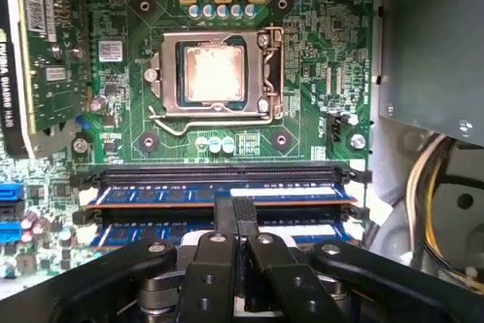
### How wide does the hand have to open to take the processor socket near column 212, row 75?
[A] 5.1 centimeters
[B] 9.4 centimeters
A

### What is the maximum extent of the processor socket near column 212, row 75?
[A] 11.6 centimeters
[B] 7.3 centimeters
B

